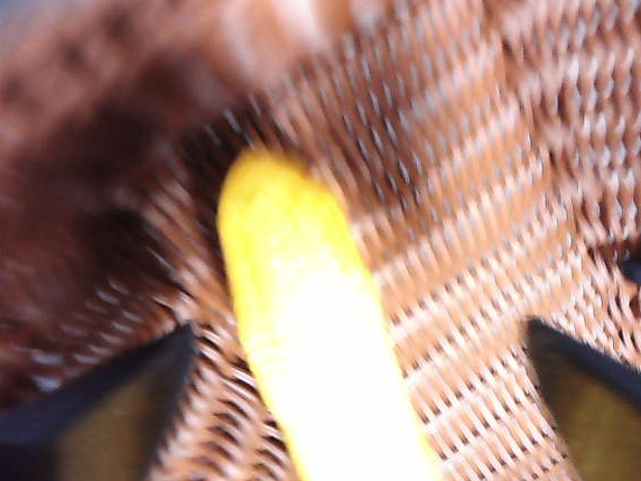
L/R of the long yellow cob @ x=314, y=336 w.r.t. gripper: left
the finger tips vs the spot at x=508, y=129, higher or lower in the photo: lower
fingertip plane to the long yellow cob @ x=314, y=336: 0.024m
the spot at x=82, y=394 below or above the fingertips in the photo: below
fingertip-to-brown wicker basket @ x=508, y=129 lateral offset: right 0.059m
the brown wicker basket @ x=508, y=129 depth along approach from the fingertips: 0.090m
